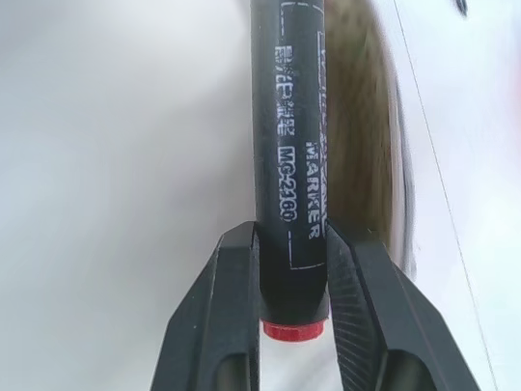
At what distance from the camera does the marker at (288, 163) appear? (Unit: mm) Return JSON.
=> {"answer_mm": 90}
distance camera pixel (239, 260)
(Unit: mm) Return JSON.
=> {"answer_mm": 74}
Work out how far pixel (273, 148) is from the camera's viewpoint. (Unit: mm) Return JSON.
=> {"answer_mm": 90}
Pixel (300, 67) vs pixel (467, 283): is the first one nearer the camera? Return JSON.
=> {"answer": true}
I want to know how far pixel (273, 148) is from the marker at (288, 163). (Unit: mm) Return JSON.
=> {"answer_mm": 5}
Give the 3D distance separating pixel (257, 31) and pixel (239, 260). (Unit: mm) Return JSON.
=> {"answer_mm": 56}
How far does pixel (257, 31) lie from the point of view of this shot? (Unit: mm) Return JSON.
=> {"answer_mm": 93}
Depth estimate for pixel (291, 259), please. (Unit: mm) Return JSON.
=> {"answer_mm": 90}
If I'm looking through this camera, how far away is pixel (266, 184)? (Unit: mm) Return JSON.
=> {"answer_mm": 92}
